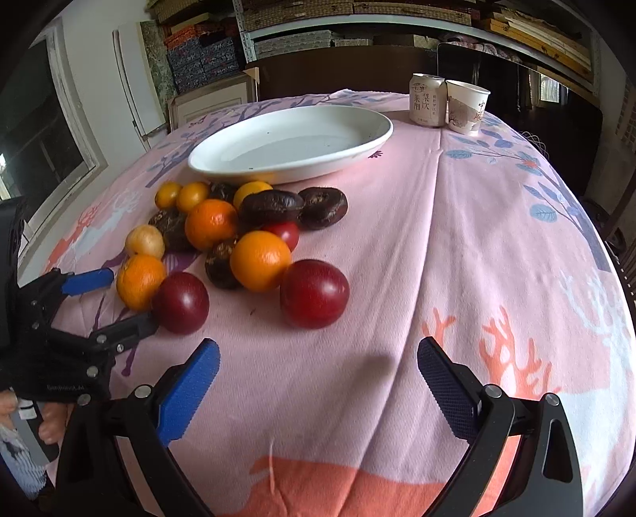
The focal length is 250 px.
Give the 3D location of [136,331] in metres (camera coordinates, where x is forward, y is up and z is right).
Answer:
(0.121, -0.038, -0.117)

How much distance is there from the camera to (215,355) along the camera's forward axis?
104 millimetres

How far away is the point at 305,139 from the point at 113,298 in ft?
1.006

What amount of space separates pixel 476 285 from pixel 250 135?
367 mm

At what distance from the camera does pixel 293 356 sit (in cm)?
12.9

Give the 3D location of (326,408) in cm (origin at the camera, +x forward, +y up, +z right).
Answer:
(10.8, -6.8, 0.3)

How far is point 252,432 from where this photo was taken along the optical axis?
0.335ft

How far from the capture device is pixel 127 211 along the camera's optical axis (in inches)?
11.21

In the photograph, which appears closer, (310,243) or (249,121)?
(310,243)

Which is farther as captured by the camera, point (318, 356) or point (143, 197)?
point (143, 197)

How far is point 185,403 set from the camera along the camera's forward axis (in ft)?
0.232

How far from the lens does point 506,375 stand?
0.099m

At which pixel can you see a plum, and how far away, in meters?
(313, 294), 0.119 meters

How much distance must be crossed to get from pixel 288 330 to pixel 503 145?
0.386m

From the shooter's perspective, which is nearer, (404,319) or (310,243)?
(404,319)

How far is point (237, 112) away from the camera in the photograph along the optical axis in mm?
499

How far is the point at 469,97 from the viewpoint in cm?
24.0

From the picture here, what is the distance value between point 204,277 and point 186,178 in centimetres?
21.1
